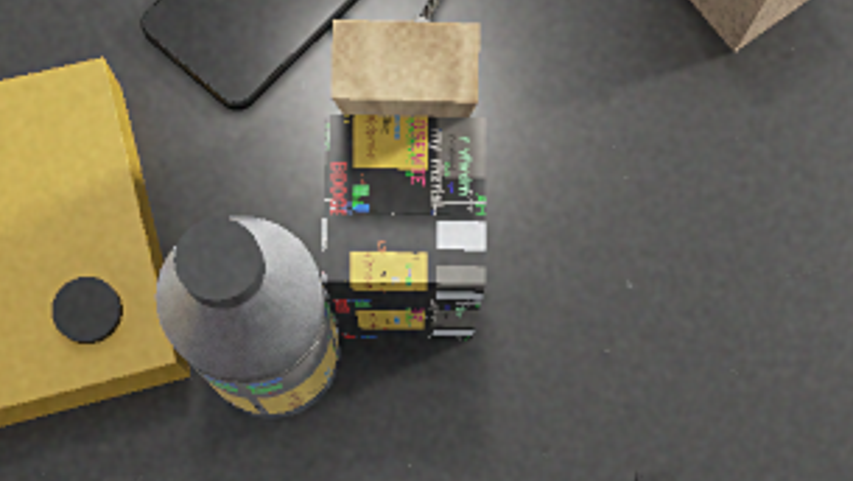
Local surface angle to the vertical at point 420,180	90°
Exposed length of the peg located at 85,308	0.6 cm
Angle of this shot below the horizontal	73°
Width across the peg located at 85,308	3.0 cm
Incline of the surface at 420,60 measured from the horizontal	18°
